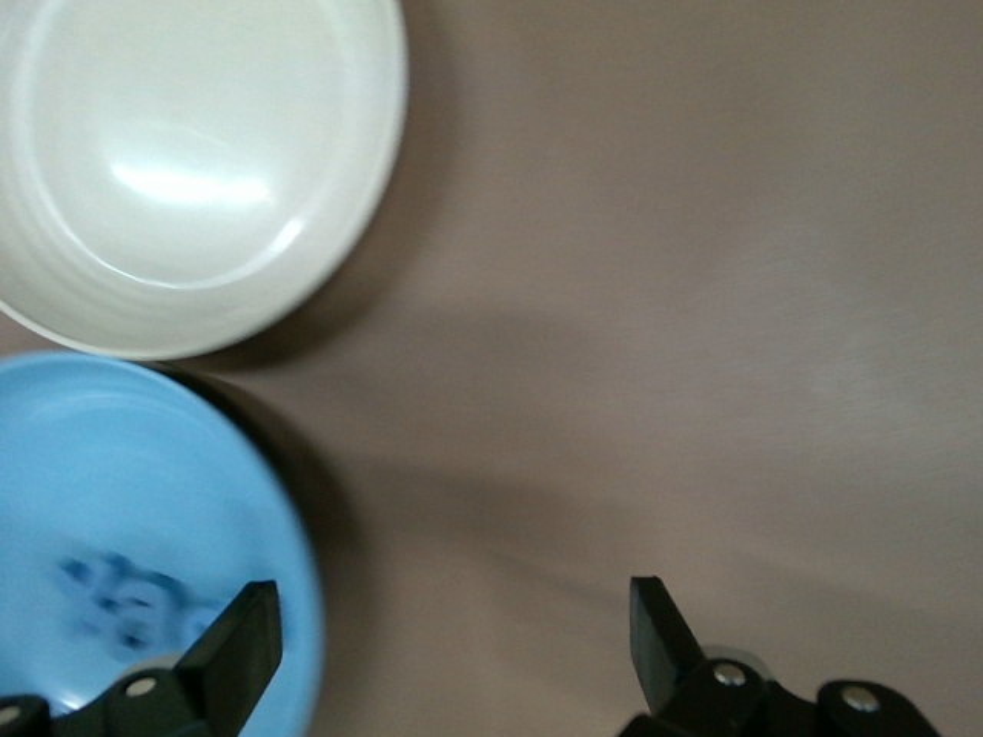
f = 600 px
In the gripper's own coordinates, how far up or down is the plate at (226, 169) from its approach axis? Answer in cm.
Up 12.9 cm.
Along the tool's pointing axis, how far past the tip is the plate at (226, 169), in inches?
Around 3.2 in.
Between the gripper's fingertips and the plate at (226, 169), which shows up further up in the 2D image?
The plate at (226, 169).
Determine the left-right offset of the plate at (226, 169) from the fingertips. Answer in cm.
Left 9.3 cm.
